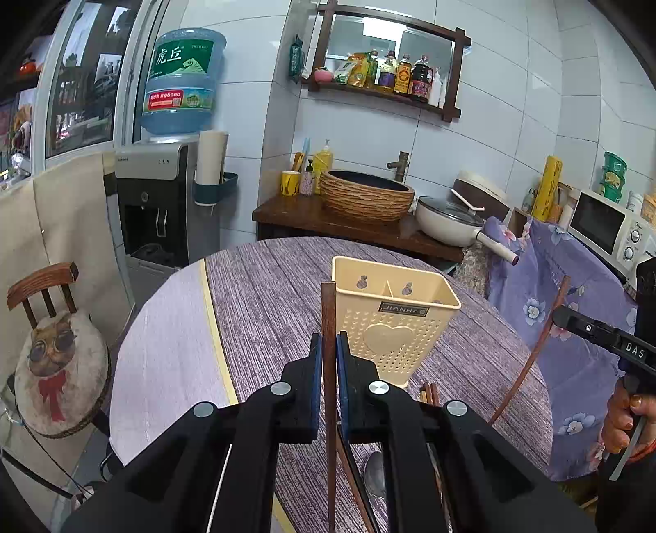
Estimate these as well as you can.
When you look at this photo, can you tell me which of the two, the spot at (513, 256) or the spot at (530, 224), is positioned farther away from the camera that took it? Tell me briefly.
The spot at (530, 224) lies farther out.

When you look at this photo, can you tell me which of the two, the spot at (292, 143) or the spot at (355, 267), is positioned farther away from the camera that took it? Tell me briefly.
The spot at (292, 143) lies farther out.

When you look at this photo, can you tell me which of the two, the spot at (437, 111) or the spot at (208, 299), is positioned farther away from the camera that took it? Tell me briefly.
The spot at (437, 111) lies farther out.

